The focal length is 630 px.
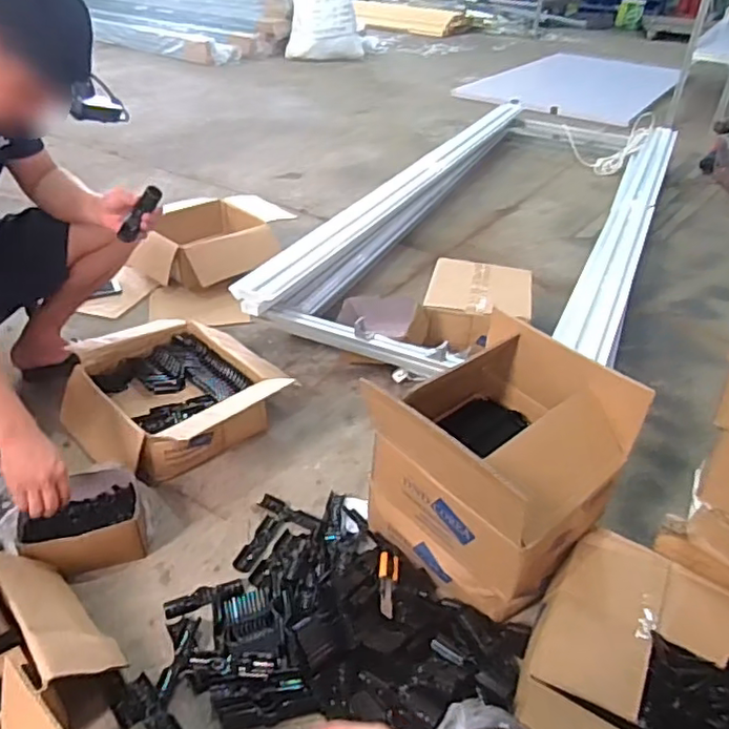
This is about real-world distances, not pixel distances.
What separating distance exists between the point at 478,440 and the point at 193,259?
110.1cm

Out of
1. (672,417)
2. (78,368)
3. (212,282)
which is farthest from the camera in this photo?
(212,282)

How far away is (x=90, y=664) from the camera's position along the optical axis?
2.800ft

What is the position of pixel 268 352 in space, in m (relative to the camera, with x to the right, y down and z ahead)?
(-0.253, -0.032, 1.659)

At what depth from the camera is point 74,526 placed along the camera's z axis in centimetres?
114.2

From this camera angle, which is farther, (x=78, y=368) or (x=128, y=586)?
(x=78, y=368)

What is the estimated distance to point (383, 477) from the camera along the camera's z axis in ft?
3.461

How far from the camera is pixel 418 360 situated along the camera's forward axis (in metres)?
1.431

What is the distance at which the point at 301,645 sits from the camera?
95.2 centimetres

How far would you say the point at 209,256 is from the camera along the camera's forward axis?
1.865m

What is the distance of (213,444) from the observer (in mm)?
1300

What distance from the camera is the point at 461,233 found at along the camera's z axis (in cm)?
240.0

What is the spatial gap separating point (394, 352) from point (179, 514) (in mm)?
586

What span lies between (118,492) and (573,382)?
0.833m

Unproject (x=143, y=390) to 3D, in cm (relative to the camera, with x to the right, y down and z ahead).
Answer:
(-49.5, 5.8, 141.2)

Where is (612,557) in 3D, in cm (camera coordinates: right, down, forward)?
(38.9, 30.2, 98.8)

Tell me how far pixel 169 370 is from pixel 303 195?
134.6 centimetres

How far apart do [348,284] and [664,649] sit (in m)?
1.252

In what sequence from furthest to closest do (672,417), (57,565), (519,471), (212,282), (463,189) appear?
(463,189) → (212,282) → (672,417) → (57,565) → (519,471)

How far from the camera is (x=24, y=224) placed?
53.99 inches

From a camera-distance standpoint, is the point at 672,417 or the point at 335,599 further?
the point at 672,417

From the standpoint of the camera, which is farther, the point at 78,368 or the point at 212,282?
the point at 212,282

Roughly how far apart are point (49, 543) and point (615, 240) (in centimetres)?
165.2
